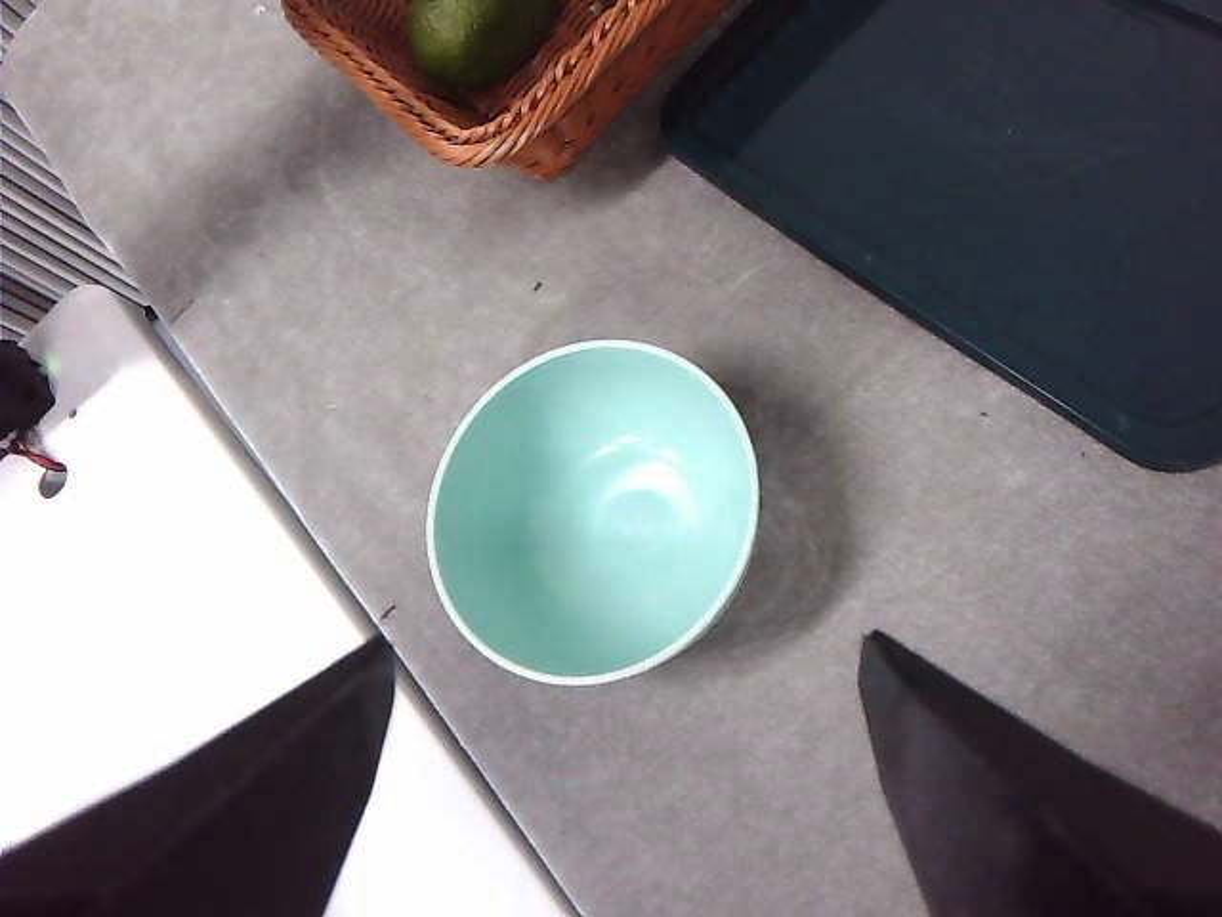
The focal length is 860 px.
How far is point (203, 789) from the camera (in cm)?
8.2
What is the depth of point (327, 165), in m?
0.471
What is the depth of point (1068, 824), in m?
0.075
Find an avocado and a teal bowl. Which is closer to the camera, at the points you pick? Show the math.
Avocado: pixel (476, 35), depth ≈ 41.4 cm
Teal bowl: pixel (594, 509), depth ≈ 35.2 cm
Compare the depths: 35.2 < 41.4
Closer to the camera: teal bowl
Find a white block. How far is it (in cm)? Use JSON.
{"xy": [172, 553], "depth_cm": 42.0}
